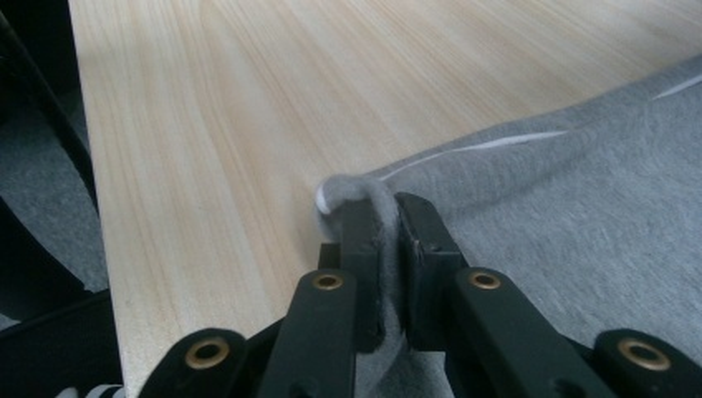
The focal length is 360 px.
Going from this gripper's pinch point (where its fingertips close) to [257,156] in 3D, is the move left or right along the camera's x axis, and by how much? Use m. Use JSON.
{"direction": "left", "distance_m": 0.045}

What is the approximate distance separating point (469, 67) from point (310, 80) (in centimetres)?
7.2

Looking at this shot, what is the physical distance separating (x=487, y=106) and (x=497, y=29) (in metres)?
0.06

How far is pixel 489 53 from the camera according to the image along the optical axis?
6.57 inches

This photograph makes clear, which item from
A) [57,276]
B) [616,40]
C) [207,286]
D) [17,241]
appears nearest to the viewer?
[207,286]

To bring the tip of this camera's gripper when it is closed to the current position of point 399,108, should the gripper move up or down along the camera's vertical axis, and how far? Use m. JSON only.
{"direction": "up", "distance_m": 0.044}

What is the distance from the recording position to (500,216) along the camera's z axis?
0.329 feet

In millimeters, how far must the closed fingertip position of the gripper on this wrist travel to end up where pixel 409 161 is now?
32

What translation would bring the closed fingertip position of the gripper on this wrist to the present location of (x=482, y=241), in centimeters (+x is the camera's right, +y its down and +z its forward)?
(2.6, 0.5, -1.7)

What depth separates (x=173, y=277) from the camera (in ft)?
0.38

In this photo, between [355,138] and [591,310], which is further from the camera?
[355,138]

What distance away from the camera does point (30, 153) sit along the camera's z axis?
984mm

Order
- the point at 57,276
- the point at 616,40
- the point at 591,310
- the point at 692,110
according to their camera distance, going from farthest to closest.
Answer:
1. the point at 57,276
2. the point at 616,40
3. the point at 692,110
4. the point at 591,310

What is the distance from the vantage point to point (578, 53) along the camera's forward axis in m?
0.16

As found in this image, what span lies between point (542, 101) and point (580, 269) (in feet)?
0.28

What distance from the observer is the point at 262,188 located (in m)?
0.13

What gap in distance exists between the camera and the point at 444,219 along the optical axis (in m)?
0.10

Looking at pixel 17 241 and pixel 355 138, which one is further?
pixel 17 241

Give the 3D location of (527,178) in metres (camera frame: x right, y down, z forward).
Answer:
(0.053, -0.006, 0.108)

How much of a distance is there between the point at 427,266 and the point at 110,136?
143 mm

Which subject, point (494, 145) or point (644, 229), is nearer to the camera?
point (644, 229)

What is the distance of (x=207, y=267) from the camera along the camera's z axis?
0.12 meters

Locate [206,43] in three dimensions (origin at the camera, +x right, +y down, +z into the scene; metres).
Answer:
(-0.073, -0.078, 0.180)

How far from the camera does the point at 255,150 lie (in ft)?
0.46

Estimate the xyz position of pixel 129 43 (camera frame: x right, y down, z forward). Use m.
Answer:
(-0.113, -0.079, 0.183)

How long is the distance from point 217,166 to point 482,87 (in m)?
0.12

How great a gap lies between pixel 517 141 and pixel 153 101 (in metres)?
0.15
